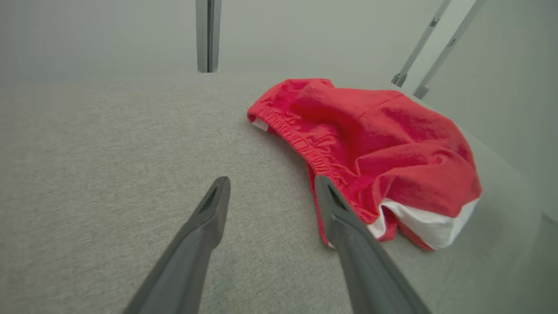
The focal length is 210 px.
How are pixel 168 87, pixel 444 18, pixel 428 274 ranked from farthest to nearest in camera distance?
pixel 444 18, pixel 168 87, pixel 428 274

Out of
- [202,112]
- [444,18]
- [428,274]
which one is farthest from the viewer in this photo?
[444,18]

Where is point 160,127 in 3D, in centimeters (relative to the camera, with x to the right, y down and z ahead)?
(-12.5, -4.1, 22.6)

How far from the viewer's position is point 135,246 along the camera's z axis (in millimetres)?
142

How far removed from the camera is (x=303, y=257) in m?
0.168

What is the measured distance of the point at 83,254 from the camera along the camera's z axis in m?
0.131

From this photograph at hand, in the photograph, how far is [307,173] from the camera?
0.740ft

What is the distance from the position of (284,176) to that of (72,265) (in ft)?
0.552

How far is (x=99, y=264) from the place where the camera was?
0.427 feet

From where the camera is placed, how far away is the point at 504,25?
2.340 feet

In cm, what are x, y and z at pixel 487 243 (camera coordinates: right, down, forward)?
(23.6, 8.8, 23.1)

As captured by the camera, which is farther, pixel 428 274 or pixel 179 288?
pixel 428 274

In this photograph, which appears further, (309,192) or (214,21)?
(214,21)

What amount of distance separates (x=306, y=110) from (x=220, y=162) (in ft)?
0.369

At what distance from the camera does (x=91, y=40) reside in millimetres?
443

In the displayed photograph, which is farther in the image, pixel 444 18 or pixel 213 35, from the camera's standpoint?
pixel 444 18

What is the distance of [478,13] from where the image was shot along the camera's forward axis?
77.8 centimetres

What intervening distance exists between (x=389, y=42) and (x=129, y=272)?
1.136 meters

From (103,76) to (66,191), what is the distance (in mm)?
493

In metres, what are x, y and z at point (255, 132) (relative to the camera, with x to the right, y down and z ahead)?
(-0.027, -0.039, 0.253)

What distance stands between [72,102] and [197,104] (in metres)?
0.136

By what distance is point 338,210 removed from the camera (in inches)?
3.13

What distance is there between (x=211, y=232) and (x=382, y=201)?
0.502 ft
